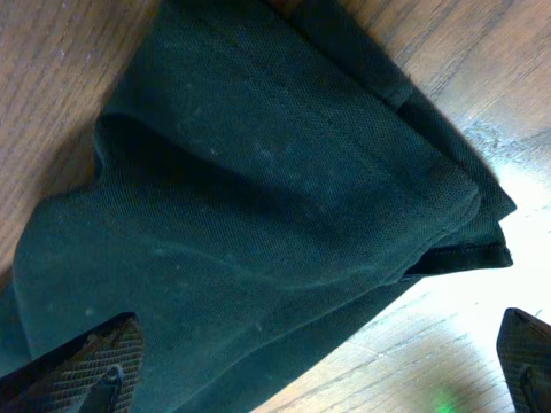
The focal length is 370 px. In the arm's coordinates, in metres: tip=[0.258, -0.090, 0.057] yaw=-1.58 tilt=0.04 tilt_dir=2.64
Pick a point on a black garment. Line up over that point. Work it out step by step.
Black garment: pixel (293, 191)
Where the gripper would land: (320, 237)
Gap right in the image ≈ -0.011 m
Gap up in the image ≈ 0.015 m
Image right, in the arm's axes = (cos(yaw), sin(yaw)) = (cos(-1.58), sin(-1.58)) = (-0.009, -1.000)
Image up, in the arm's axes = (-sin(yaw), cos(yaw)) = (1.000, -0.009)
Move = gap right × image right + gap up × image up = -0.011 × (-0.009, -1.000) + 0.015 × (1.000, -0.009) = (0.015, 0.011) m
Goal = tip + move = (0.258, -0.090) + (0.015, 0.011) = (0.273, -0.079) m
Length of the move = √(0.015² + 0.011²) = 0.019 m
Lined up to begin with (within 0.02 m)? 0.019 < 0.02, so yes
